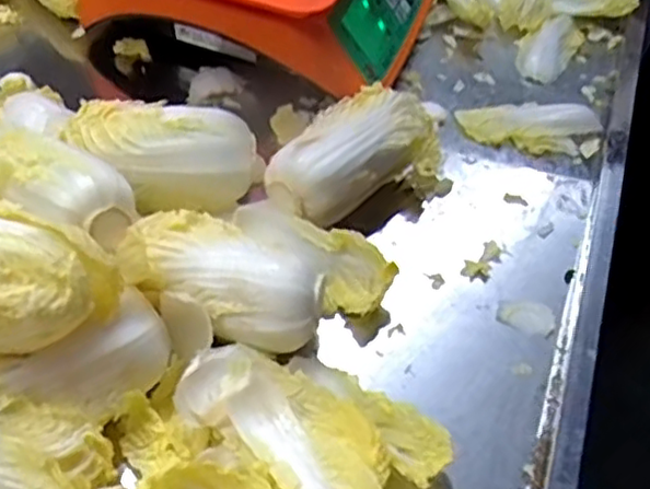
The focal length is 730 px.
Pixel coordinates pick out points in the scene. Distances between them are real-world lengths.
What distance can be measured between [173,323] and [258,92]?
305 mm

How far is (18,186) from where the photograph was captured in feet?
1.553

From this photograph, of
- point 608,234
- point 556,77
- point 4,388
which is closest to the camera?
point 4,388

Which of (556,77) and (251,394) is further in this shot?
(556,77)

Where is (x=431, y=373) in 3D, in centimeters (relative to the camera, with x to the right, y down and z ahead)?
(7.2, 8.8, 49.5)

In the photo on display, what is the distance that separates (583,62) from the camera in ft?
2.355

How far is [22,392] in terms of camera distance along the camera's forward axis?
0.393m

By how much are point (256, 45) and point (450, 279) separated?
255mm

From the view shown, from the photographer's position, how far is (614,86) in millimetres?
696

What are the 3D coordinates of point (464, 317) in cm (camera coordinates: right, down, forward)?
(10.1, 5.3, 52.8)

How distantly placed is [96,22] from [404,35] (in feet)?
0.914

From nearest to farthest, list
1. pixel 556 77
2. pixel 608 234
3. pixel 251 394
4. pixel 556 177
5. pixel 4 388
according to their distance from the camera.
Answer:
pixel 4 388 → pixel 251 394 → pixel 608 234 → pixel 556 177 → pixel 556 77

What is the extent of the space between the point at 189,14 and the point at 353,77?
14.9 centimetres

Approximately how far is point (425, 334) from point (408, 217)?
0.125 m

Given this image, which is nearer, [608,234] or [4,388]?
[4,388]

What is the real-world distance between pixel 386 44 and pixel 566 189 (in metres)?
0.205

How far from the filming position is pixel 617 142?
64.2 cm

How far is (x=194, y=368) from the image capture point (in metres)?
0.443

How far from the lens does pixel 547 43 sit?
0.725m

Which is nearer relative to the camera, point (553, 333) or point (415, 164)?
point (553, 333)

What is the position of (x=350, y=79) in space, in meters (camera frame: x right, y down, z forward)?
(0.021, -0.137, 0.603)

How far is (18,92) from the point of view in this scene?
610mm

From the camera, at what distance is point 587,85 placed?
694 millimetres
